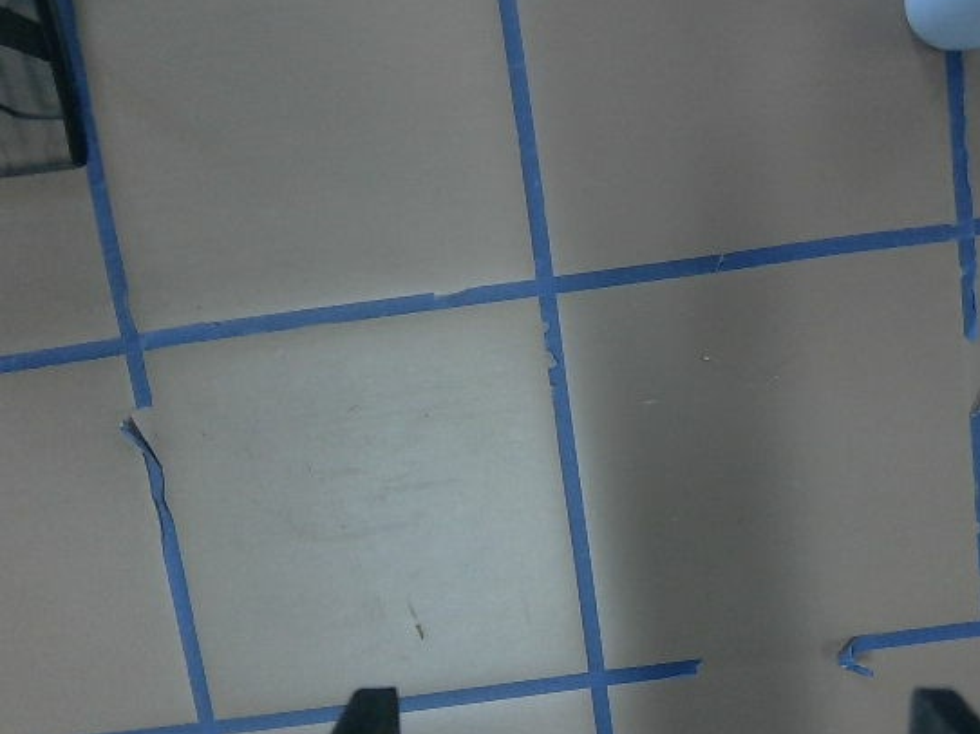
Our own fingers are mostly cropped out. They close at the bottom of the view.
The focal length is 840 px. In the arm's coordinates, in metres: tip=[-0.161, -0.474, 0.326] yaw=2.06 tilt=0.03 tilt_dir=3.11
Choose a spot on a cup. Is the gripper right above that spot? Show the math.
Cup: pixel (968, 11)
Where the gripper would land: (601, 456)
Offset right in the image: about 0.176 m
Offset up in the image: about 0.219 m
Image right, in the arm's axes = (cos(yaw), sin(yaw)) = (cos(2.06), sin(2.06)) = (-0.470, 0.883)
Image up, in the arm's axes = (-sin(yaw), cos(yaw)) = (-0.883, -0.470)
Move = offset right * image right + offset up * image up = 0.176 * (-0.470, 0.883) + 0.219 * (-0.883, -0.470) = (-0.276, 0.052) m
New position = tip + move = (-0.161, -0.474) + (-0.276, 0.052) = (-0.437, -0.422) m
Length of the move = sqrt((-0.276)^2 + 0.052^2) = 0.281 m
Lined up (within 0.02 m)? 0.281 >= 0.02, so no
